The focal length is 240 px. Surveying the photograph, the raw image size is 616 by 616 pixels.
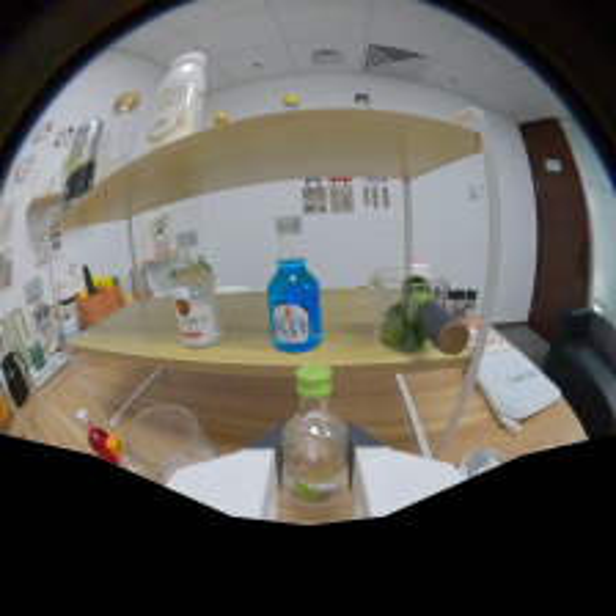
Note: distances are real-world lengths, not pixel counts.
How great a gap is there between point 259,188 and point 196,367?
76.53 inches

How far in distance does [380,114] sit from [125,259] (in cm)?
145.8

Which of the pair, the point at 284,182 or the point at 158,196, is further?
the point at 284,182

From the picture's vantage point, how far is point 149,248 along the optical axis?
4.136 ft

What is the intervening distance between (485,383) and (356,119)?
399 millimetres

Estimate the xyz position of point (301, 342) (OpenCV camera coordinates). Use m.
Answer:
(-0.005, 0.024, 0.175)

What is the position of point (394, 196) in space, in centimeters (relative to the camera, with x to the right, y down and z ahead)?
(70.5, -92.4, 171.9)

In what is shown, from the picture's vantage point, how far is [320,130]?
124mm

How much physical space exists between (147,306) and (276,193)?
1.740 m

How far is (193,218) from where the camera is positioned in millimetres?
1779

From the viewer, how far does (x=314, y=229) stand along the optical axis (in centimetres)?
186.9

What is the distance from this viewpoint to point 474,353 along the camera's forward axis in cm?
14.9

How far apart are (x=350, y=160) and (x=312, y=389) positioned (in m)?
0.212

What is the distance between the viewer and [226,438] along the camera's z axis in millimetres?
276

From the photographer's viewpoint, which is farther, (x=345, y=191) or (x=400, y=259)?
(x=400, y=259)

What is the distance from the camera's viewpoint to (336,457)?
105mm

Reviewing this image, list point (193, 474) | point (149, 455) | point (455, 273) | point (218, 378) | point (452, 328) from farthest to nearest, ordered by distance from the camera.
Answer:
point (455, 273) > point (218, 378) > point (149, 455) > point (452, 328) > point (193, 474)

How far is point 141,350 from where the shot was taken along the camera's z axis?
0.614 feet

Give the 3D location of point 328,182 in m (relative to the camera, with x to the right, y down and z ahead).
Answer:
(0.164, -1.016, 1.732)

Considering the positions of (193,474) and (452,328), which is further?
(452,328)

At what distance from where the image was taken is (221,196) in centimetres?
181.9

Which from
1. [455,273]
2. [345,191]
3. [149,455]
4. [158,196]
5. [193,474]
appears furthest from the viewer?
[455,273]

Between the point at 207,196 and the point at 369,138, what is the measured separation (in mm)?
2118
